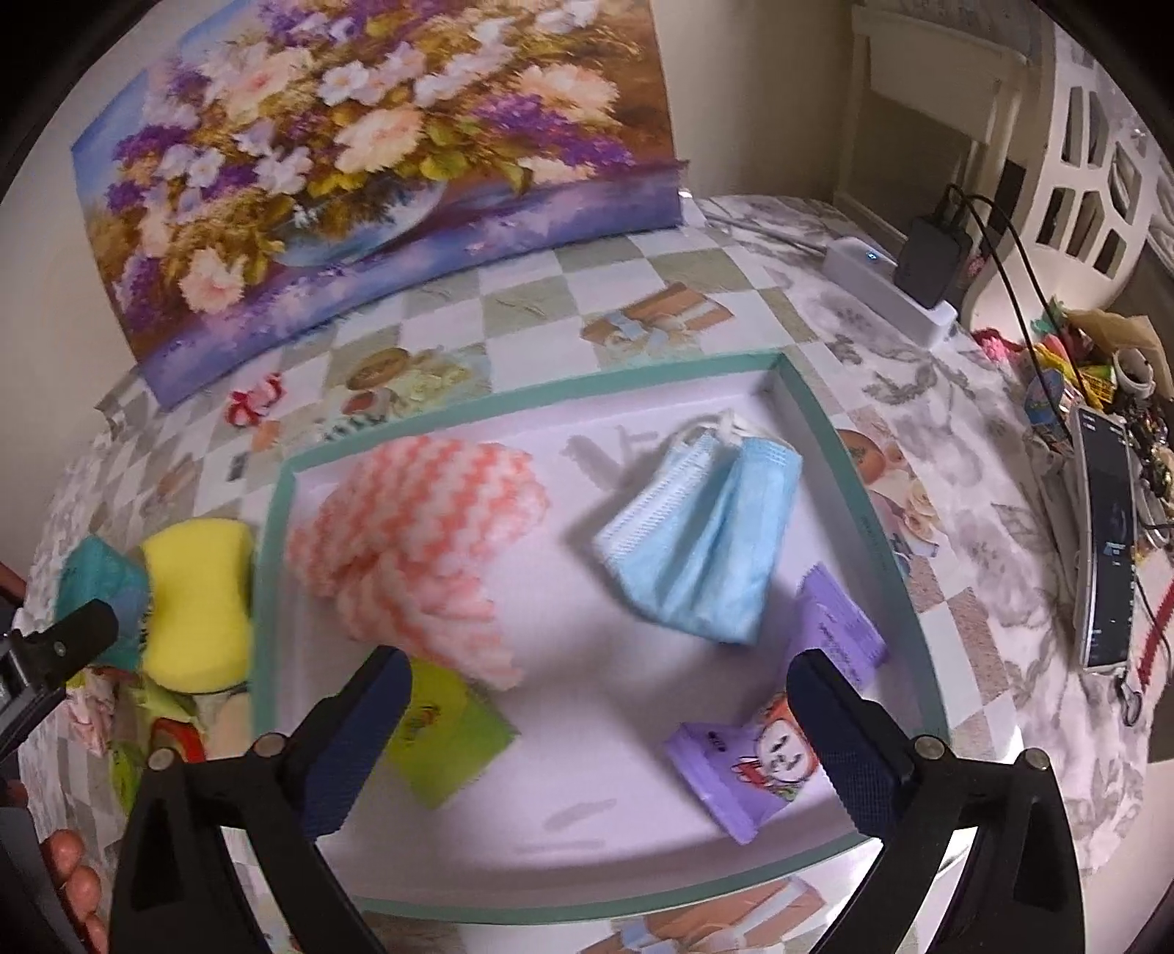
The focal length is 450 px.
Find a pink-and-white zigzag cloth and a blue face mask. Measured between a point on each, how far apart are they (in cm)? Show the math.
Pink-and-white zigzag cloth: pixel (419, 528), depth ~ 15.9 cm
Blue face mask: pixel (698, 544), depth ~ 17.7 cm
Gap across the image ~ 10.7 cm
Depth gap = 17.7 - 15.9 = 1.8 cm
Total distance = sqrt(gap across the image**2 + depth gap**2) = sqrt(10.7**2 + 1.8**2) = 10.9 cm
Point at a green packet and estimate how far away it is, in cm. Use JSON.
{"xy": [447, 734], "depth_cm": 14.8}
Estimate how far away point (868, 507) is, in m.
0.176
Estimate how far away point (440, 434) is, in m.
0.228
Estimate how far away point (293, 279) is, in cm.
29.6
